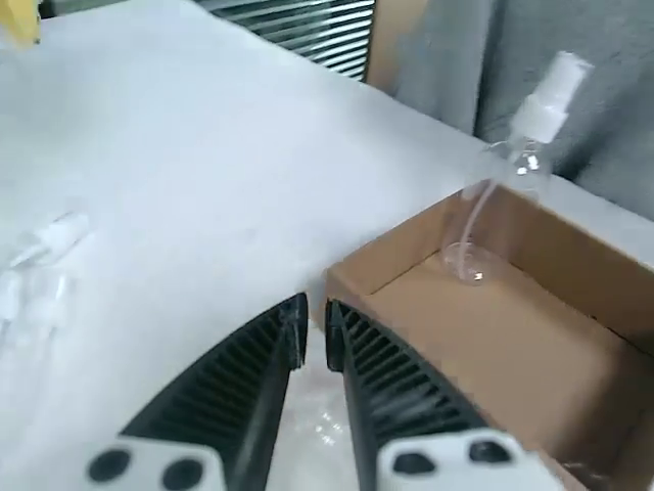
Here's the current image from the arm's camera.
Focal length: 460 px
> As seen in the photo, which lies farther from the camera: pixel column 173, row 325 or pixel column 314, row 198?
pixel column 314, row 198
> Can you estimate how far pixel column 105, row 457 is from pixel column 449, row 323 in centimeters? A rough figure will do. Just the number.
25
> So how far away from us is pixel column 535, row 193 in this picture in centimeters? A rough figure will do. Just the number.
28
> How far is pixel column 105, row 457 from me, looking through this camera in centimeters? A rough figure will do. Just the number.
7
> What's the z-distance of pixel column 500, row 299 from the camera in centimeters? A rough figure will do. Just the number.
33
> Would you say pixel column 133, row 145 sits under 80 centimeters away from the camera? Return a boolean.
True
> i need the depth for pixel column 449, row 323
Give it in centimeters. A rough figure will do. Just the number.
30
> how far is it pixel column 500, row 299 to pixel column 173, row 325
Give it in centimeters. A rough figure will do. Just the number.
22
